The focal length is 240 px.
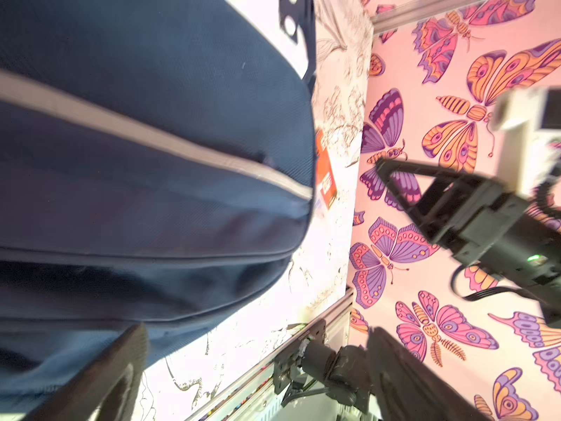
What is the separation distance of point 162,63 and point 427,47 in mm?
771

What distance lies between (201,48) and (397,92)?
0.71 m

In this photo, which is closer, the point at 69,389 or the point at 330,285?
the point at 69,389

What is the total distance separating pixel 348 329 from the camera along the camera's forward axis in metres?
0.77

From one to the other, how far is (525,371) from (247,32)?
2.674ft

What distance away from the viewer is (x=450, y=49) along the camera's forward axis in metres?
0.63

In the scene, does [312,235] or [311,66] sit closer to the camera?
[311,66]

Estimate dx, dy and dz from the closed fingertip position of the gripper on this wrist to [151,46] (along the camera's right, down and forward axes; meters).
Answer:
(-0.049, -0.120, 0.008)

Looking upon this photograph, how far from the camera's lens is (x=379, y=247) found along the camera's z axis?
0.73 m

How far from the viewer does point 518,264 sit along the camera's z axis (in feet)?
0.73

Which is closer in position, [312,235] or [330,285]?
[312,235]

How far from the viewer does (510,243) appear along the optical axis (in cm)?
21.9

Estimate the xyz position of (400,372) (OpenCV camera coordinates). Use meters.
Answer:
(0.038, 0.048, 0.080)

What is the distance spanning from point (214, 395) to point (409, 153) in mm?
688

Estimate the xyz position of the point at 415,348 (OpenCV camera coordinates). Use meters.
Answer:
(0.361, 0.351, 0.691)

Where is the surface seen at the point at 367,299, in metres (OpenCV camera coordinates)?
(0.261, 0.255, 0.759)

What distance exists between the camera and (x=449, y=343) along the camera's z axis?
2.131 feet

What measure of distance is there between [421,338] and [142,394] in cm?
69.6

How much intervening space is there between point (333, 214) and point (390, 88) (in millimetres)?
399

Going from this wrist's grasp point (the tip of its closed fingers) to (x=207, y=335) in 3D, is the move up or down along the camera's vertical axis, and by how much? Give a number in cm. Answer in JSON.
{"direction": "down", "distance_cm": 10.5}

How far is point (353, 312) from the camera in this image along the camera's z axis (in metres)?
0.79

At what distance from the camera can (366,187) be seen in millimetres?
748

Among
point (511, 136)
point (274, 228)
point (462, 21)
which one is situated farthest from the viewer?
point (462, 21)

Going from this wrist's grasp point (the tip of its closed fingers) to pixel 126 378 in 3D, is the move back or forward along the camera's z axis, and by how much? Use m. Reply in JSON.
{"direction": "back", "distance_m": 0.017}

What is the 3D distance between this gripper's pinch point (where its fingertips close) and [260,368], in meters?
0.39

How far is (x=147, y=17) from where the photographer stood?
0.327 feet

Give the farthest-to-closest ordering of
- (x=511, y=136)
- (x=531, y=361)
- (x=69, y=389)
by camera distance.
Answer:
(x=531, y=361), (x=511, y=136), (x=69, y=389)
